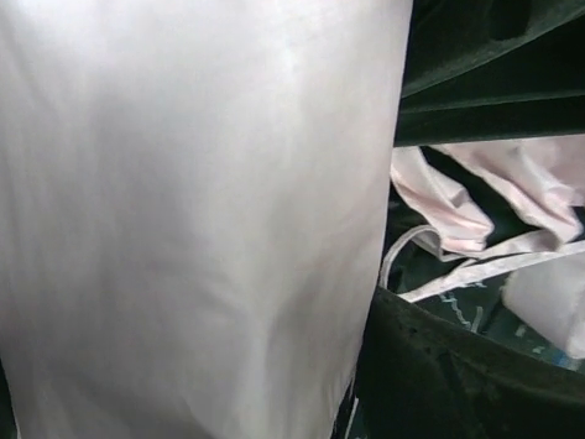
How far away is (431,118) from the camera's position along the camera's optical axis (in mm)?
143

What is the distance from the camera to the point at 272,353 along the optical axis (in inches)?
3.53

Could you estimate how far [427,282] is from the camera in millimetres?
224

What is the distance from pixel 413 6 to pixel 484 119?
4.3cm

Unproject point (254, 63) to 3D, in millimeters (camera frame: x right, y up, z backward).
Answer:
(-6, 22, -77)

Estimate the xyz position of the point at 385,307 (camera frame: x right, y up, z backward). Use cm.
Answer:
(1.9, -1.9, -12.0)

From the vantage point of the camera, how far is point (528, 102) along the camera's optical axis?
0.14 meters

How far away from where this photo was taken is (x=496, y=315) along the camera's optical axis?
0.27m

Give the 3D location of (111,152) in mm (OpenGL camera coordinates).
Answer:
(-27, 10, -76)

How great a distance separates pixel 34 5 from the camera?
69 millimetres

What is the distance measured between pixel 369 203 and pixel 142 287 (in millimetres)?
43

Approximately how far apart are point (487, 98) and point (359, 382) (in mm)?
72

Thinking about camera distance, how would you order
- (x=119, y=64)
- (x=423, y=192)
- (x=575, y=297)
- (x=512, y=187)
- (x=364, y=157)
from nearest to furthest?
(x=119, y=64), (x=364, y=157), (x=423, y=192), (x=512, y=187), (x=575, y=297)

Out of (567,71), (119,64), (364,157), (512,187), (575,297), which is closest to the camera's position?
(119,64)

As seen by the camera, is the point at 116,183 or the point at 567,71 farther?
the point at 567,71

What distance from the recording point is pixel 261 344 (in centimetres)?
8.8

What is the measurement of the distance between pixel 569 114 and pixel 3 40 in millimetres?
126

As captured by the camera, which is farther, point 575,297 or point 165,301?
point 575,297

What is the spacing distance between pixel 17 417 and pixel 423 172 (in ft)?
0.45

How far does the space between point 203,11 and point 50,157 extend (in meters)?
0.03

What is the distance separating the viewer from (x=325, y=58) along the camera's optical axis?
0.274ft

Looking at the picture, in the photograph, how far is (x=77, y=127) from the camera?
0.07 metres

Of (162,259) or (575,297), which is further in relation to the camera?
(575,297)
